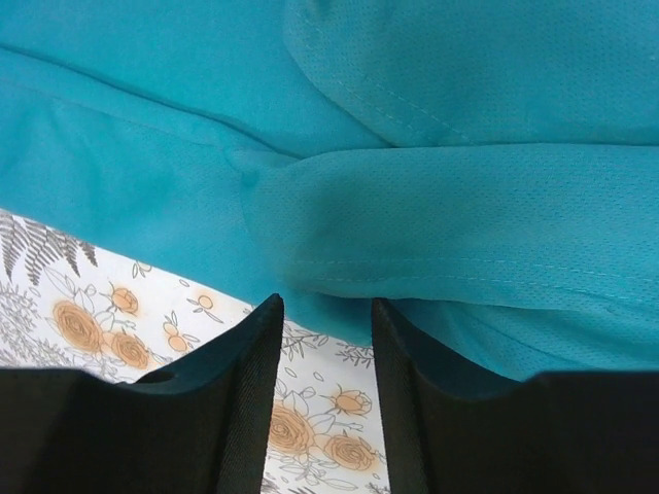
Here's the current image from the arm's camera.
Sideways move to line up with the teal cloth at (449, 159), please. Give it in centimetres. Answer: 3.8 centimetres to the right.
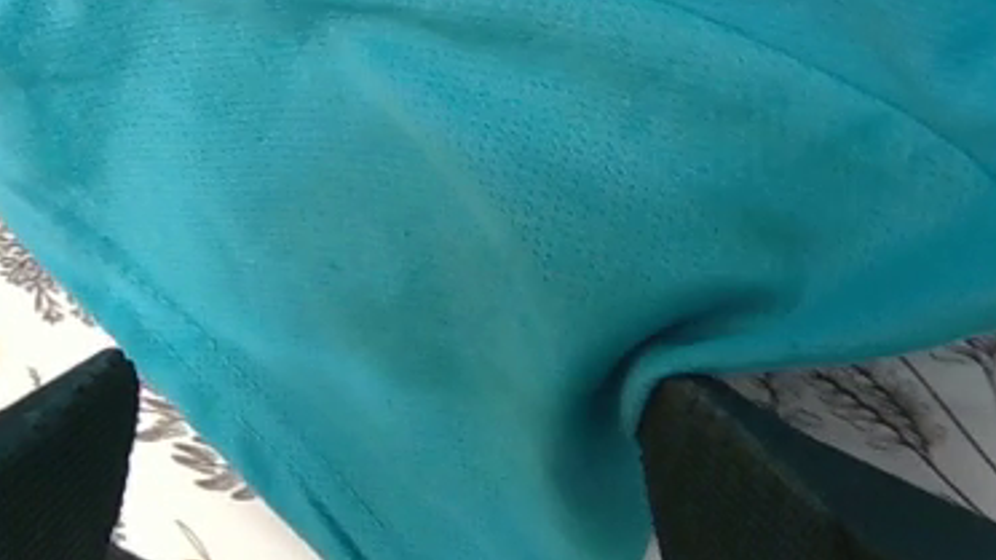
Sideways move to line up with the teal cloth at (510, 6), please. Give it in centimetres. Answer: 1.6 centimetres to the right.
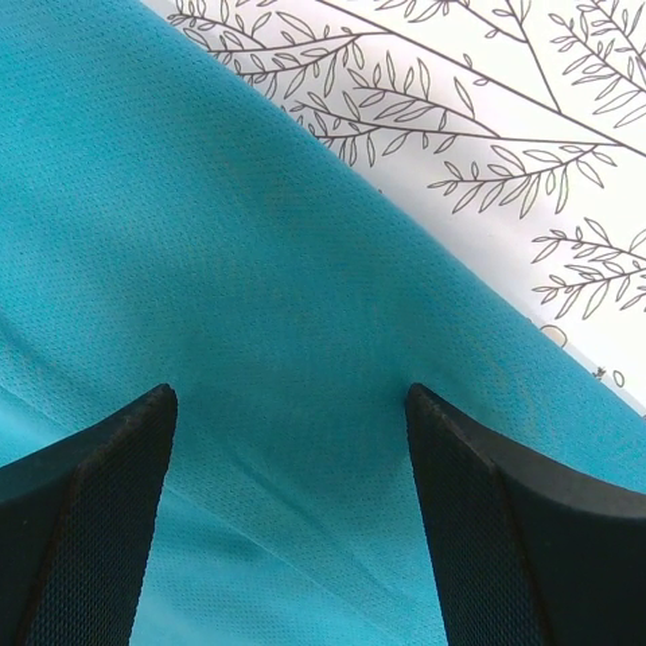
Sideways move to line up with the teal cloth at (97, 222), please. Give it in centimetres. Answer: 5.3 centimetres to the left.
